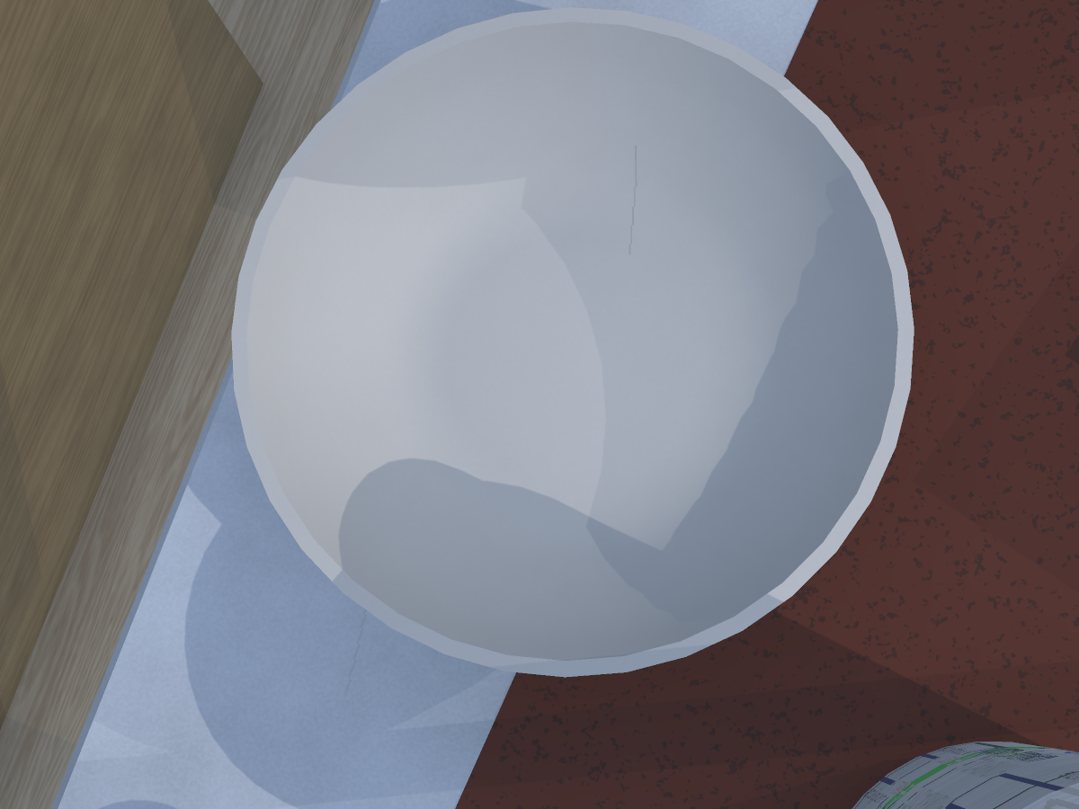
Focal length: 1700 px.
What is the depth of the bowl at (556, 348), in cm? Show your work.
True size ≈ 13.0 cm
Endpoints: (263, 484), (881, 199)
Size in the image = √((881 - 263)² + (484 - 199)²) = 681 px
Depth = focal length · true size / size in the image = 1700 · 13.0 / 681 = 32.5 cm
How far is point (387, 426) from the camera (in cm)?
35.1
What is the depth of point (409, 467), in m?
0.349
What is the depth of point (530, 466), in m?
0.351
